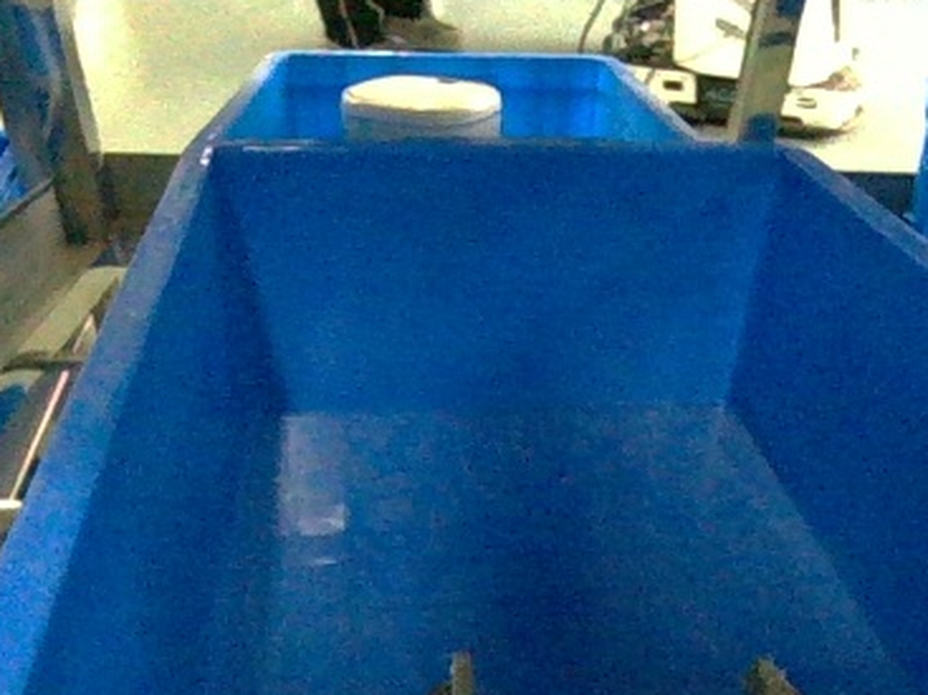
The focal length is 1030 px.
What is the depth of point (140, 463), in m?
0.33
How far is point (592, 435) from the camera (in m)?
0.65
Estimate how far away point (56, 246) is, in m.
0.96
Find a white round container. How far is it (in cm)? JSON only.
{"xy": [421, 107], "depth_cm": 87.9}
